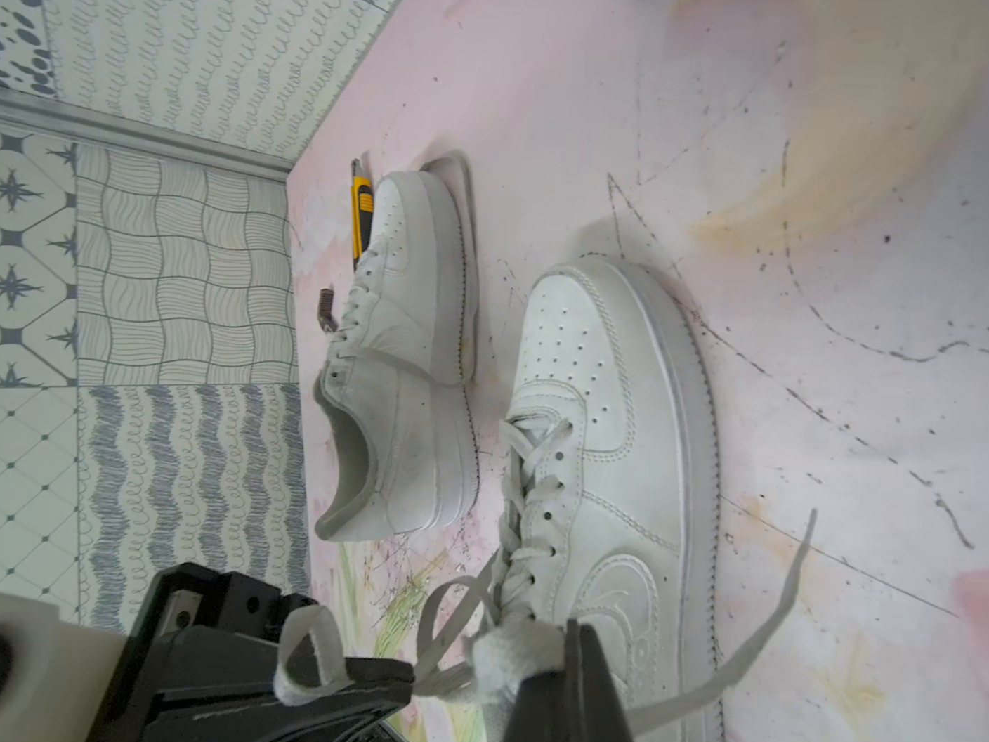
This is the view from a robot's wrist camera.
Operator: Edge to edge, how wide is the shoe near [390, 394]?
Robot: 10.4 cm
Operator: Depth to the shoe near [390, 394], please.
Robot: I'd say 34.5 cm.
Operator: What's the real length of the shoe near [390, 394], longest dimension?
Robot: Roughly 26.4 cm.
